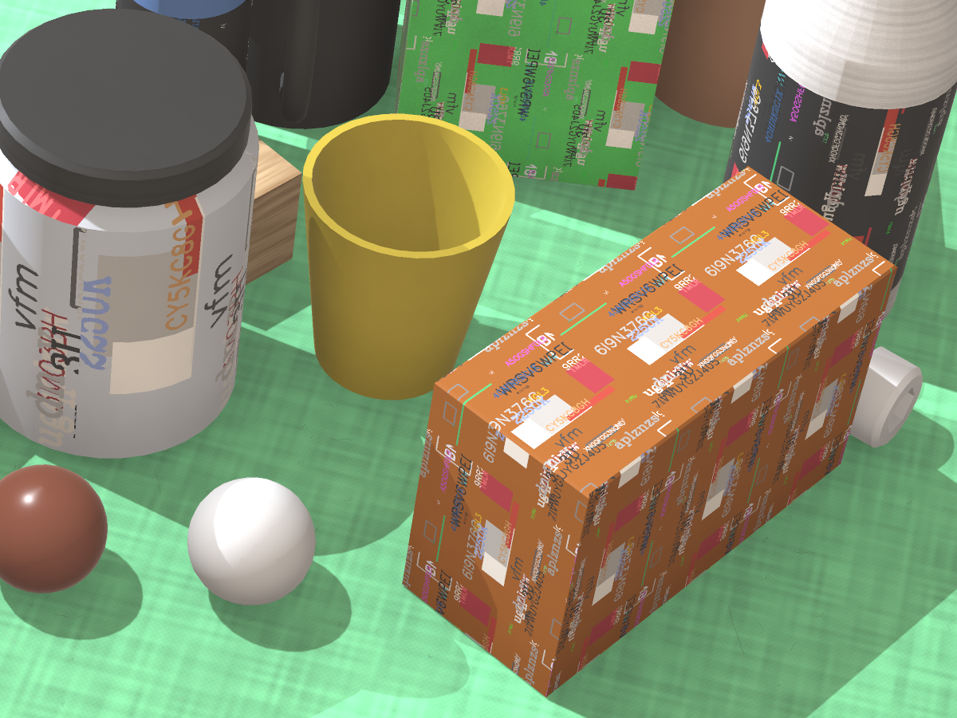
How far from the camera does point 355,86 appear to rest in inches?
47.93

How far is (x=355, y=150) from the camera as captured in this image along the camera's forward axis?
1118 millimetres

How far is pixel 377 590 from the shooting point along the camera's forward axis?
1.071 m

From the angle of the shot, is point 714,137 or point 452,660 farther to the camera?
point 714,137

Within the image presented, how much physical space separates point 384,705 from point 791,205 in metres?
0.207

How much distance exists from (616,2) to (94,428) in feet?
0.776

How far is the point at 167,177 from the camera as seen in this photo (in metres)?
1.012

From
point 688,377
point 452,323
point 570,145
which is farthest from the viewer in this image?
point 570,145

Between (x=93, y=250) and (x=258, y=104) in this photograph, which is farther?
(x=258, y=104)

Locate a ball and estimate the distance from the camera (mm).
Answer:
(49,529), 1026 mm

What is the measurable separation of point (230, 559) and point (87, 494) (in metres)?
0.048

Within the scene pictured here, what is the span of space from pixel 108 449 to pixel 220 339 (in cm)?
5.1

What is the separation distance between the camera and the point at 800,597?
1091 millimetres

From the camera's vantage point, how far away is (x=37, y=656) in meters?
1.036

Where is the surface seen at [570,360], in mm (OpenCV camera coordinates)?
(28, 0, 1022)

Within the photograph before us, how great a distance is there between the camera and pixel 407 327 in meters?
1.100

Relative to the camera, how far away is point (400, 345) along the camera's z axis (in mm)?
1107

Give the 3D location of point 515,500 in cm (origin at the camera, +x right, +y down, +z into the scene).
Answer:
(1.1, 4.2, 100.9)
